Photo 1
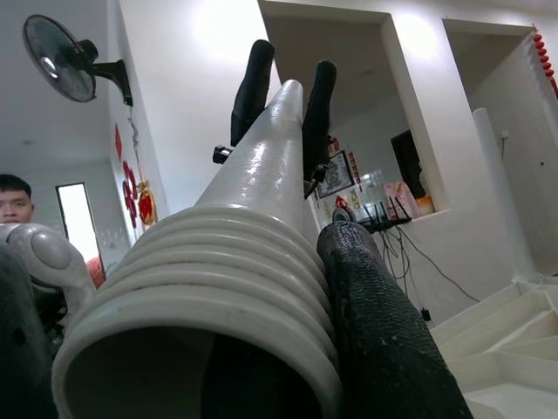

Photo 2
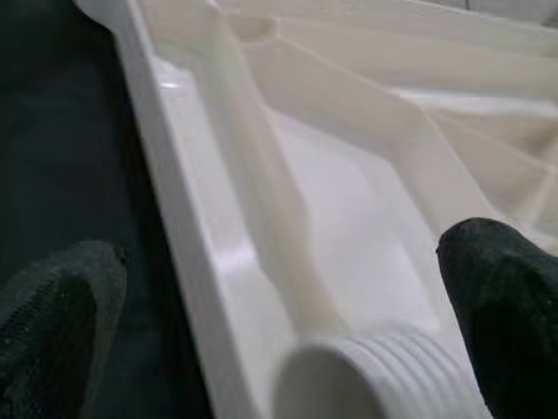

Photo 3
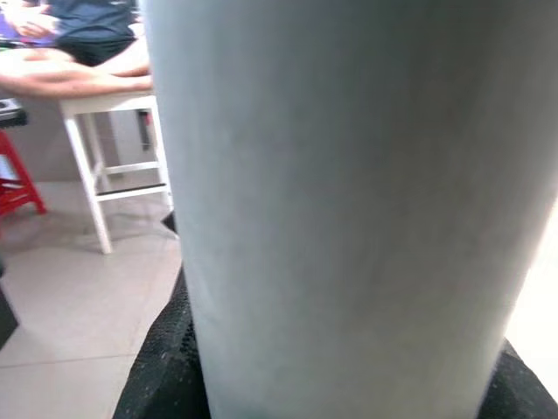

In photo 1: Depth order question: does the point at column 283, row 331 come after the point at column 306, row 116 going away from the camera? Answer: no
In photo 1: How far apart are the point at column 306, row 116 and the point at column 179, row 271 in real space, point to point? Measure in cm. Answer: Around 20.0 cm, point to point.
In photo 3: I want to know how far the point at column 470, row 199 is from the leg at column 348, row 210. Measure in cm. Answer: ~1.6 cm
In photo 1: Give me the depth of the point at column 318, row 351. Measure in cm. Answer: 6.3 cm, roughly.
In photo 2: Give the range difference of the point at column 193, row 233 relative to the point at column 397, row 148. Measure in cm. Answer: Close to -10.1 cm.
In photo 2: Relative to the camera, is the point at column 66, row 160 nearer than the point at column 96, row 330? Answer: no
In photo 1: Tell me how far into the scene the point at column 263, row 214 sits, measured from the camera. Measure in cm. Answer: Depth: 7.1 cm.
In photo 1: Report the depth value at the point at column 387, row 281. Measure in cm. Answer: The camera is 6.9 cm from the point at column 387, row 281.
